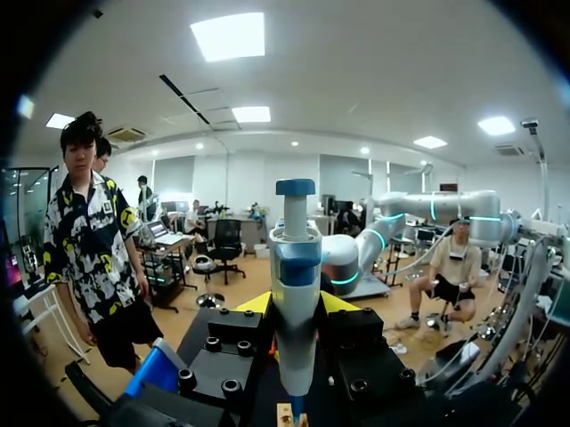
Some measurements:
sensor-to-point at (383,140) distance ... 3.75 metres
distance camera to the point at (175,167) ... 4.85 metres
the point at (371,68) vs the point at (447,196) nearer ... the point at (447,196)
distance the point at (251,253) to the point at (447,196) ... 3.79 metres
